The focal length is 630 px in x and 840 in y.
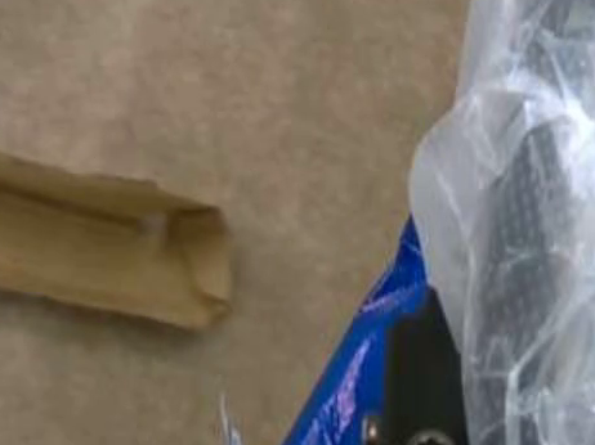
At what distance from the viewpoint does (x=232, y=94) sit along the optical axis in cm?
50.9

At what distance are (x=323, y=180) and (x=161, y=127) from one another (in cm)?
12.2

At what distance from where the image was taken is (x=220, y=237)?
1.468 ft

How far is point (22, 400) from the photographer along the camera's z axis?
0.419 meters

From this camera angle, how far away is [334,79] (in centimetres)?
51.8

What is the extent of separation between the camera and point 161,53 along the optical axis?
521mm

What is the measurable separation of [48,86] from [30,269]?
115mm

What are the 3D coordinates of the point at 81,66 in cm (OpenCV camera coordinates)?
(-15.6, -8.6, 51.4)

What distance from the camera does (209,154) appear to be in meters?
0.489

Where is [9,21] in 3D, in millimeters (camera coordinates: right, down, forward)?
(-210, -111, 528)

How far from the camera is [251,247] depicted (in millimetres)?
462

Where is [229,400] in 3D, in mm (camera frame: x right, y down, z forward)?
(-43, 88, 420)

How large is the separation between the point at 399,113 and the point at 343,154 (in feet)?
0.184

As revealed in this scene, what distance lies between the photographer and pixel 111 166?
48.3 cm

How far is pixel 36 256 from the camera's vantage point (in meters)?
0.450

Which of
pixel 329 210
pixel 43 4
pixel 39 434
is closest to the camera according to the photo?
pixel 39 434

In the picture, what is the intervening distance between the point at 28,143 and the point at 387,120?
0.259 metres

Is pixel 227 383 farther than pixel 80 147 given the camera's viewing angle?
No

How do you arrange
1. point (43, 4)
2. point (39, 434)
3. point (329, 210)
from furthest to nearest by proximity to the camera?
point (43, 4) > point (329, 210) > point (39, 434)

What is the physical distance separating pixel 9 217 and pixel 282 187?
181 millimetres

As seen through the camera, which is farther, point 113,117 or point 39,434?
point 113,117

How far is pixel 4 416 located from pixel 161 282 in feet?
0.361
